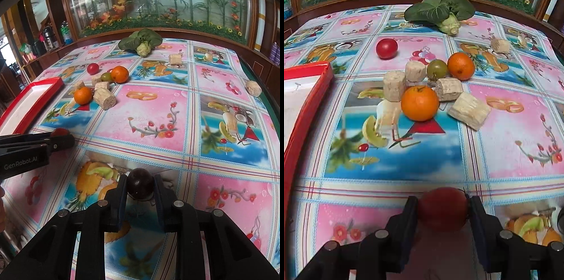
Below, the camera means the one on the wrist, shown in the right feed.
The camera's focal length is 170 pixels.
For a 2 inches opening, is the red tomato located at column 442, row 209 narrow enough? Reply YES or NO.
YES
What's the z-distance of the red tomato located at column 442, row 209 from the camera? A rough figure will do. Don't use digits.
four inches
